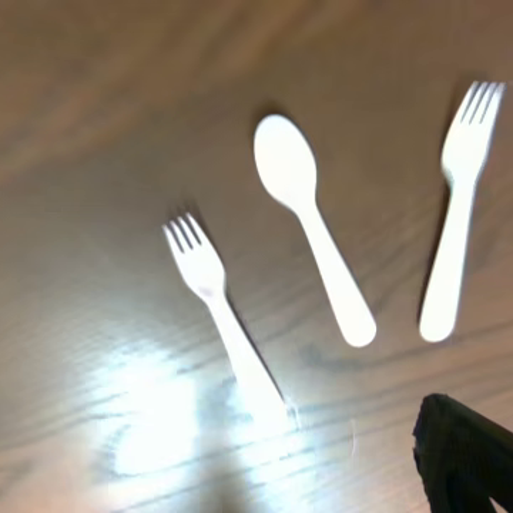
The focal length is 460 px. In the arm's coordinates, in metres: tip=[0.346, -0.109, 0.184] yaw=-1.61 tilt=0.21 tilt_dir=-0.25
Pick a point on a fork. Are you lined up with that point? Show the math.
Fork: pixel (466, 144)
Where the gripper would land: (182, 240)
Error right in the image ≈ 0.172 m
Error up in the image ≈ 0.061 m
Image right, in the arm's axes = (cos(yaw), sin(yaw)) = (cos(-1.61), sin(-1.61)) = (-0.039, -0.999)
Image up, in the arm's axes = (-sin(yaw), cos(yaw)) = (0.999, -0.039)
Move = error right × image right + error up × image up = 0.172 × (-0.039, -0.999) + 0.061 × (0.999, -0.039) = (0.054, -0.174) m
New position = tip + move = (0.346, -0.109) + (0.054, -0.174) = (0.400, -0.283) m
Length of the move = √(0.054² + (-0.174)²) = 0.182 m
Lined up (within 0.02 m)? 0.182 ≥ 0.02, so no
